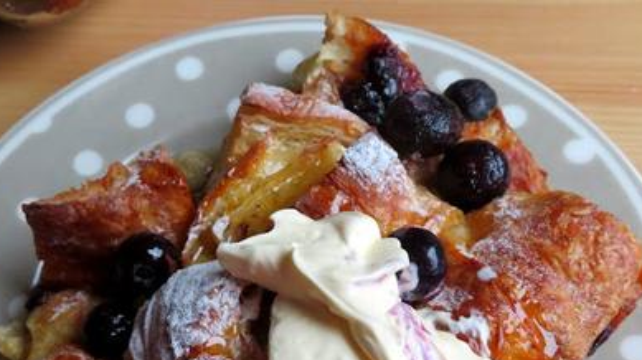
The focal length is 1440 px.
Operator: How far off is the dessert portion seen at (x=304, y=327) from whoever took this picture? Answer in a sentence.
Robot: It's about 308 mm away.
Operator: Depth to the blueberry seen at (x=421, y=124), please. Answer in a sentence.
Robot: That's 353 mm.
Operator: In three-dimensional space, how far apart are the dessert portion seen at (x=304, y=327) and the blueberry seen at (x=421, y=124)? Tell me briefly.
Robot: Around 73 mm, point to point.
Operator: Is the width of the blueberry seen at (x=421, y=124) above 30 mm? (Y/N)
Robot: N
